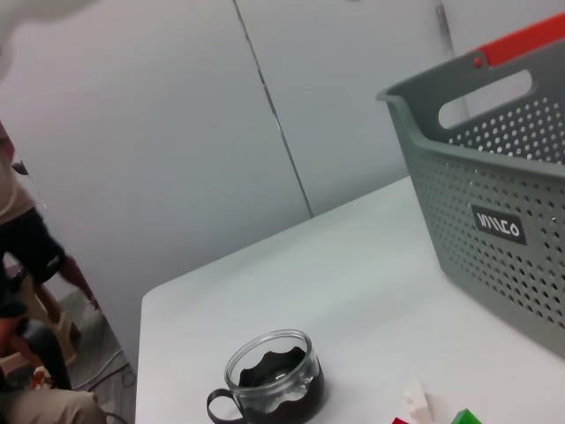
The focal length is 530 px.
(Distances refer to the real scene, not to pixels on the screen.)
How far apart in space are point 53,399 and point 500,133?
0.847 metres

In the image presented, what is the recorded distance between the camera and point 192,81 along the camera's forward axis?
881 millimetres

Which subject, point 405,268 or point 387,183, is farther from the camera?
point 387,183

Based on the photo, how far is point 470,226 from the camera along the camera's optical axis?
42.5cm

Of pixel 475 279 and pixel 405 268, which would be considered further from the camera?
pixel 405 268

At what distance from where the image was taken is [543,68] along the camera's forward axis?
560 mm

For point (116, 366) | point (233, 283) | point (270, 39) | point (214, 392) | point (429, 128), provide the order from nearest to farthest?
point (214, 392)
point (429, 128)
point (233, 283)
point (270, 39)
point (116, 366)

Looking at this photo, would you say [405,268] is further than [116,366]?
No

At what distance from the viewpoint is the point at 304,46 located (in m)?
0.887

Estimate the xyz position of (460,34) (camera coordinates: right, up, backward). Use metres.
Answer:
(0.276, 0.288, -0.865)

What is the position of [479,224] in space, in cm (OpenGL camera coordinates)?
(14.5, -0.8, -40.8)

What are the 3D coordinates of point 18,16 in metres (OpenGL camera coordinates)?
(-0.407, 0.301, -0.817)

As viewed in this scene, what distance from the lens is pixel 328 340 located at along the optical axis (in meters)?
0.512

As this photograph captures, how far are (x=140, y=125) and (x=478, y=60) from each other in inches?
21.85

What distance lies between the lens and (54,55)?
33.09 inches

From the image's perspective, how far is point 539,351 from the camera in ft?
1.310

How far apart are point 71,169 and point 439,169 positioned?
2.179 feet

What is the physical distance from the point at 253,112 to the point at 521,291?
61.0 centimetres

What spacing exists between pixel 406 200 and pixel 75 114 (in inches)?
21.33

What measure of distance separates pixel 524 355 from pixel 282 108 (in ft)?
2.014

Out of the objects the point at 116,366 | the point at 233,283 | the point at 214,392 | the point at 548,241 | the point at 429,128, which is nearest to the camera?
the point at 548,241

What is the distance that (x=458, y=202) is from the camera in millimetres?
429

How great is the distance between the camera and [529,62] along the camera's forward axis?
557 millimetres
